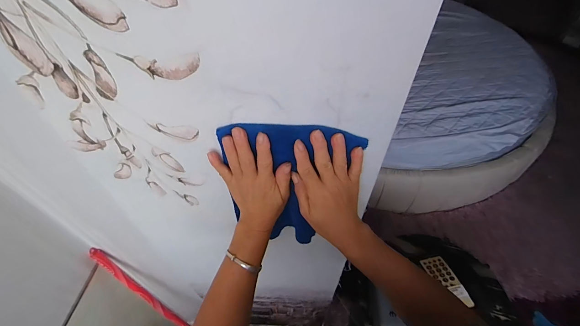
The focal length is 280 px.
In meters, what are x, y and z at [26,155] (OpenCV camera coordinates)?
(-0.398, -0.011, 0.430)

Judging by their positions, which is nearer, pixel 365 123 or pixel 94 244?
pixel 365 123

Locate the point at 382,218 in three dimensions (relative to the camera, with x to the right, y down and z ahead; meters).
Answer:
(0.537, 0.324, 1.660)

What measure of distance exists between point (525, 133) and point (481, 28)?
95.8 cm

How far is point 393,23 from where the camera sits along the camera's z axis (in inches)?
10.11

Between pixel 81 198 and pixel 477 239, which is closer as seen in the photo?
pixel 81 198

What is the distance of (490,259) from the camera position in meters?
1.438

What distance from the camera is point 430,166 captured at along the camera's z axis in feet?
4.789

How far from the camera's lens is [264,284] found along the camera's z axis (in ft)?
3.000

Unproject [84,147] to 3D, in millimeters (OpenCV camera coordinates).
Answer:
(-291, -22, 402)

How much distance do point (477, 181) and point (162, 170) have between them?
1633 mm

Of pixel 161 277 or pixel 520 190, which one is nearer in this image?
pixel 161 277

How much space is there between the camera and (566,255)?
137.0 centimetres

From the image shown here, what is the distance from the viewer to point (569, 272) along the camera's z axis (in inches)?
51.96

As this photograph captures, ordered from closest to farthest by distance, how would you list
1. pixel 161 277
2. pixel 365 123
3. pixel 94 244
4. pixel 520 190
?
pixel 365 123
pixel 94 244
pixel 161 277
pixel 520 190

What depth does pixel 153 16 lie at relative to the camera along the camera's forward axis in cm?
25.4

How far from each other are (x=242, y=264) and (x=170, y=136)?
20.2 centimetres

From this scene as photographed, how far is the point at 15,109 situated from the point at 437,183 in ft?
5.319

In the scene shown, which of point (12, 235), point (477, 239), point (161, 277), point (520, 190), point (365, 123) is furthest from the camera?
point (520, 190)

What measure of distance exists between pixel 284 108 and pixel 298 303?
0.815 metres

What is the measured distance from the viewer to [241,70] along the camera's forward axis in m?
0.292

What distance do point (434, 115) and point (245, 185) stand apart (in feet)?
4.561

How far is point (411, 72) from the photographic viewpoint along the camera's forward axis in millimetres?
280
